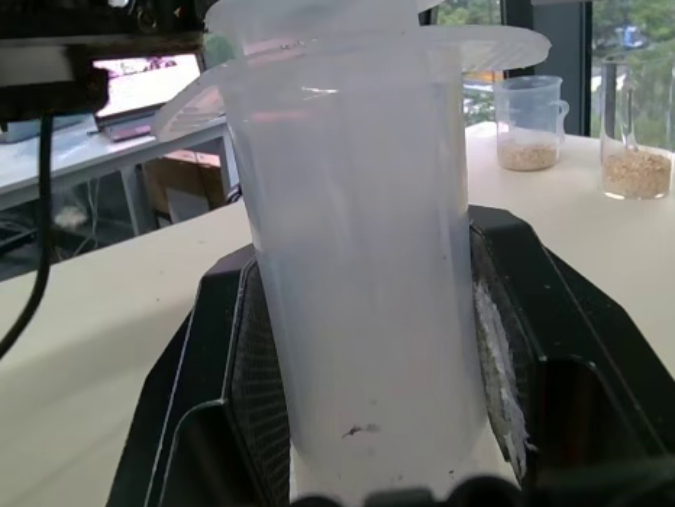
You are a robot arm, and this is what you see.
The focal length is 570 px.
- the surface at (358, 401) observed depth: 0.082 m
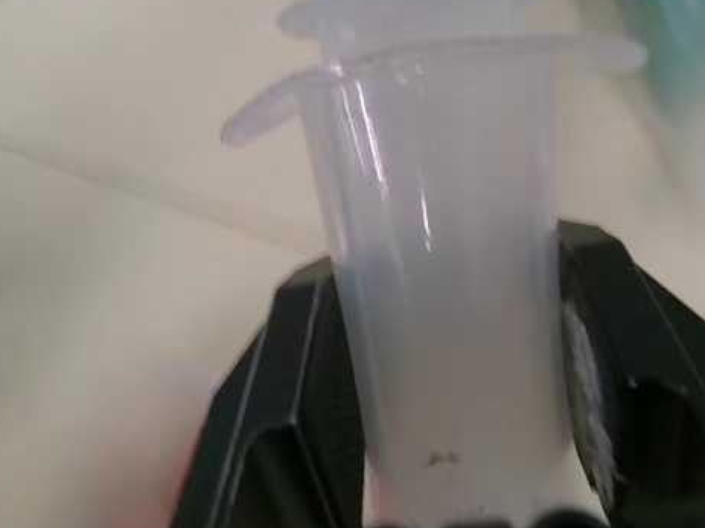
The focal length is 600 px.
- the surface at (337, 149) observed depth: 0.079 m
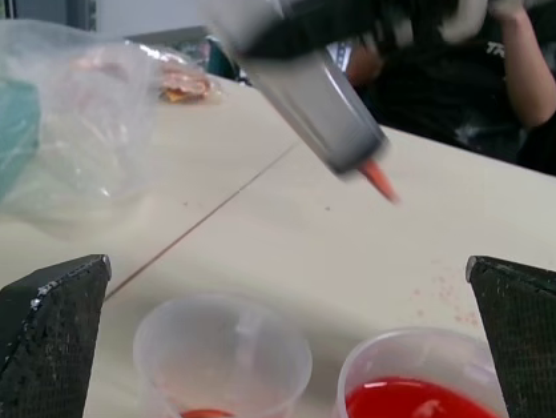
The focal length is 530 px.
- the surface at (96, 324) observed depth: 0.090 m
